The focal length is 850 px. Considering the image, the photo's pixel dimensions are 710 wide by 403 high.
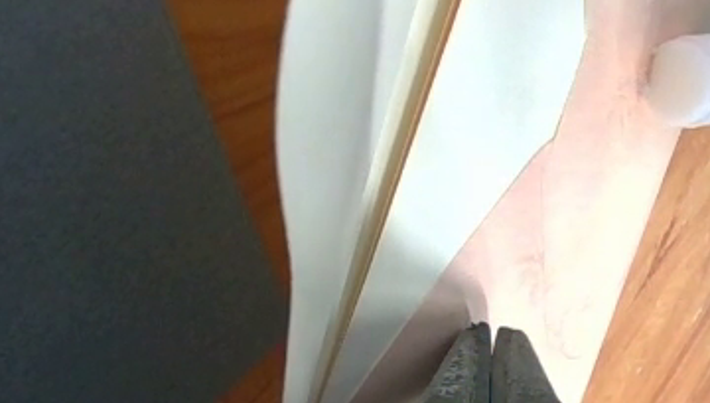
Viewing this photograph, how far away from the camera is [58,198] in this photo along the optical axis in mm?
78

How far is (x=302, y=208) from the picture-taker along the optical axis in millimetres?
101

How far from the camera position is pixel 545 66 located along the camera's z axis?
133mm

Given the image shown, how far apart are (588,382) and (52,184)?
0.160m

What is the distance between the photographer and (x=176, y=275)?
0.301ft

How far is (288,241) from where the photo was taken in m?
0.102

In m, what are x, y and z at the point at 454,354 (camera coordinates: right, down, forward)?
(0.015, 0.023, 0.124)

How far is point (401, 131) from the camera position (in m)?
0.111

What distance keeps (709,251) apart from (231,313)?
8.01 inches

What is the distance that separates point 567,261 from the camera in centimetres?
16.7

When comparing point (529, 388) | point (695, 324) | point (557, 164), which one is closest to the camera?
point (529, 388)

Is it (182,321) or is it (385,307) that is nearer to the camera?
(182,321)

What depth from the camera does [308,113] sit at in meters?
0.096

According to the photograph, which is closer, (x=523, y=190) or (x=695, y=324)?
(x=523, y=190)

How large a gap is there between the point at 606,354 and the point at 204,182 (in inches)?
6.01

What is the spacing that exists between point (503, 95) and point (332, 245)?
3.8cm

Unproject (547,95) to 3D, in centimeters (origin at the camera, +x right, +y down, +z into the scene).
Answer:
(3.2, -1.7, 13.7)

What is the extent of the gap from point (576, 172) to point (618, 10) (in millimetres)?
31

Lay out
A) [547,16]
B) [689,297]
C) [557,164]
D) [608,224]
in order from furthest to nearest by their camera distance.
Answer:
[689,297], [608,224], [557,164], [547,16]

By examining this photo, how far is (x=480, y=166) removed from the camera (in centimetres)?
12.9

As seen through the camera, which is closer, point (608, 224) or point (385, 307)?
point (385, 307)

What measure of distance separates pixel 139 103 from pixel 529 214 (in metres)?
0.084

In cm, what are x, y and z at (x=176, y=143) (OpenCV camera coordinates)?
(-1.7, -0.5, 8.6)
